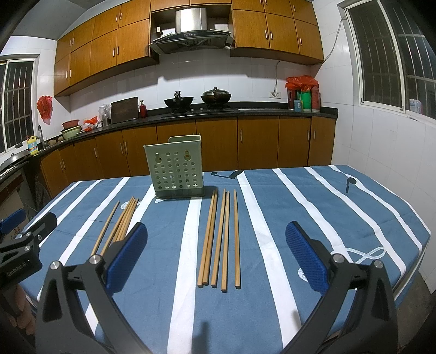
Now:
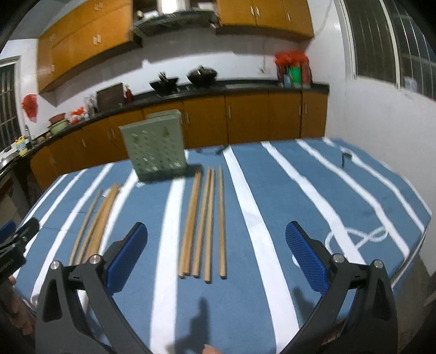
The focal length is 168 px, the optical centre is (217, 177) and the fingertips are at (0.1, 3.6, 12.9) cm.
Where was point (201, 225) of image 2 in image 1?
[218, 241]
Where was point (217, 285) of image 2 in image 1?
[232, 293]
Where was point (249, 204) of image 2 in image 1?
[260, 225]
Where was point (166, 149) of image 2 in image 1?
[187, 170]
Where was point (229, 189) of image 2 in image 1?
[242, 211]
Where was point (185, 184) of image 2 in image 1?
[201, 203]
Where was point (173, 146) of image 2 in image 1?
[193, 168]
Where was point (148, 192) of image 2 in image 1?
[166, 208]
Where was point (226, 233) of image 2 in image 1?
[240, 249]
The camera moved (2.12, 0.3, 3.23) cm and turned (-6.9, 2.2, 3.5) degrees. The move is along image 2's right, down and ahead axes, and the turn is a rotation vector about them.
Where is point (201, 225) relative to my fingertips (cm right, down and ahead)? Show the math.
Same point in image 1: (218, 241)
Lens distortion: small
With the camera's turn undone = (218, 241) rotated by (6.9, -2.2, -3.5) degrees = (215, 219)
Disparity in x = 215 − 201 = 14 px
Pixels from centre = 215 − 217 = -2 px
Depth = (focal length × move right − pixels from centre × move ahead) ÷ disparity = (168 × 2.12 − (-2) × 3.23) ÷ 14 = (356.16 − (-6.46)) ÷ 14 = 362.62 ÷ 14 = 25.9 cm
Right of the camera ≈ -2.4 cm
Down from the camera ≈ 7.6 cm
From the fingertips = (right, down, depth) − fingertips = (-2.4, 7.6, 25.9) − (0.1, 3.6, 12.9) = (-2.5, 4.0, 13.0) cm
Would closing now pinch that exact spot? no
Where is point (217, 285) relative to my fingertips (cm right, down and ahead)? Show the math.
Same point in image 1: (232, 293)
Lens distortion: too large to triangulate
Depth by eye ≈ 16.7 cm
Right of the camera ≈ 0.0 cm
Down from the camera ≈ 12.6 cm
From the fingertips = (right, down, depth) − fingertips = (0.0, 12.6, 16.7) − (0.1, 3.6, 12.9) = (-0.1, 9.0, 3.8) cm
Would closing now pinch that exact spot? no
